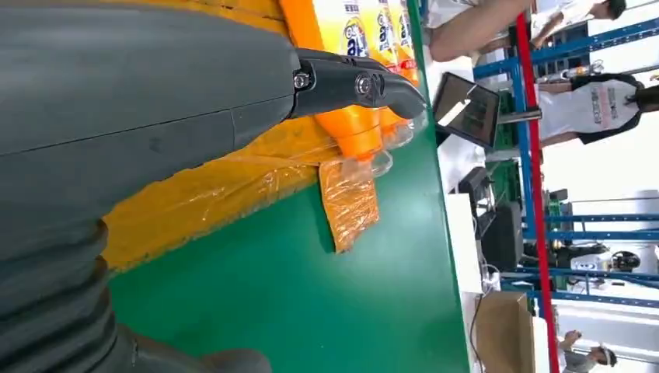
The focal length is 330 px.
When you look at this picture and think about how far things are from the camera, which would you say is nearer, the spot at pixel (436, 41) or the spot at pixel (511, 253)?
The spot at pixel (436, 41)
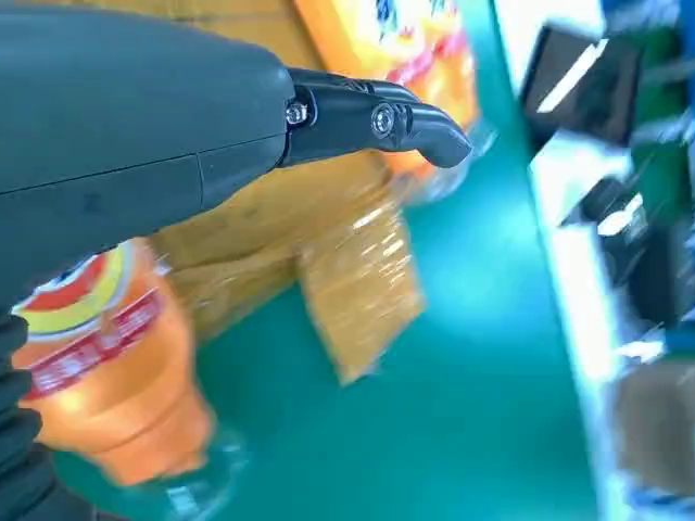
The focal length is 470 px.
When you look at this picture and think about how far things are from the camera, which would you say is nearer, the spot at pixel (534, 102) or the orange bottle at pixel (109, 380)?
The orange bottle at pixel (109, 380)
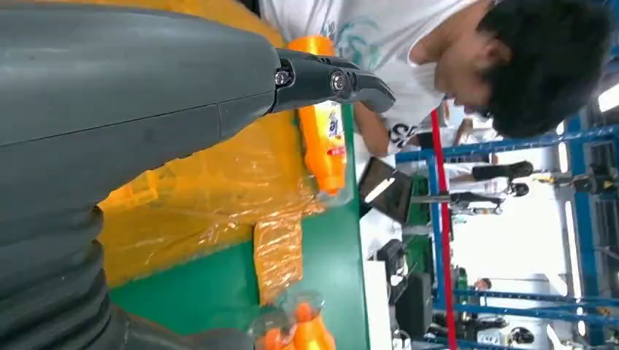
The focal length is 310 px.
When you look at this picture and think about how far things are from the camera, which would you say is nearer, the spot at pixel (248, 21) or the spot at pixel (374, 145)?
The spot at pixel (248, 21)
